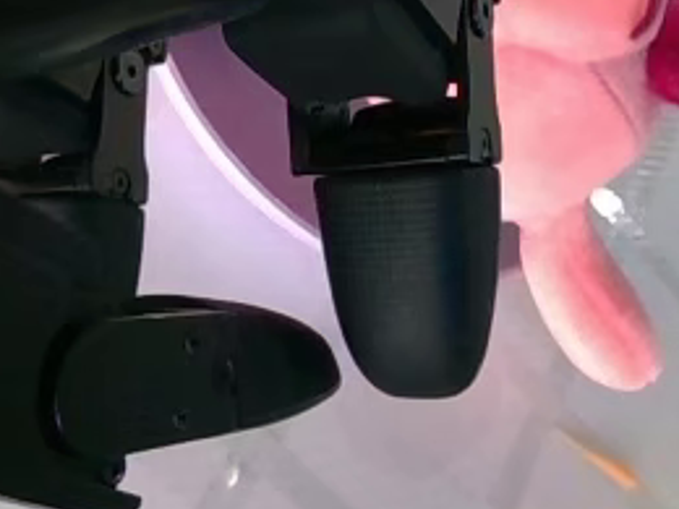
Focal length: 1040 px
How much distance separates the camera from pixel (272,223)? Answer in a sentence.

Pixel (272,223) appears at a camera distance of 12.2 in.

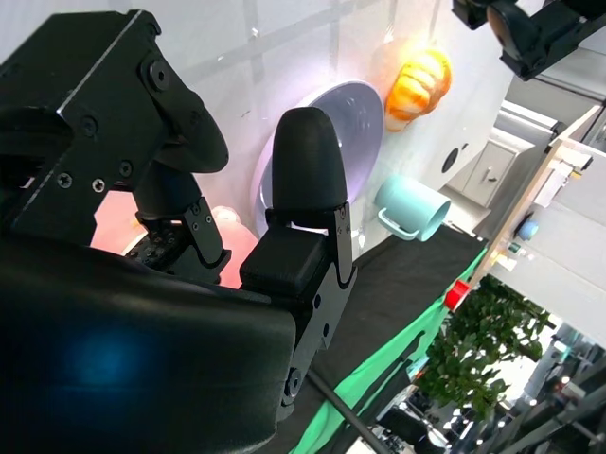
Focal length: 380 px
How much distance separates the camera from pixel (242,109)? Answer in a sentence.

Pixel (242,109) appears at a camera distance of 11.9 in.

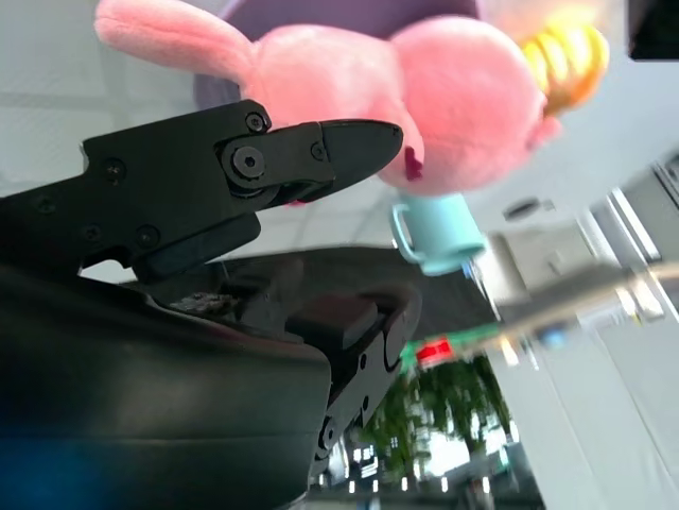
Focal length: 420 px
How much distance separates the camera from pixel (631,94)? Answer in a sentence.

Pixel (631,94) appears at a camera distance of 17.2 in.

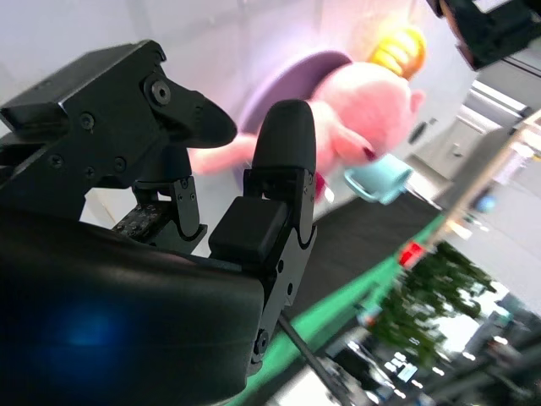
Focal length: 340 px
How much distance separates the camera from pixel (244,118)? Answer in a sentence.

Pixel (244,118) appears at a camera distance of 13.2 in.

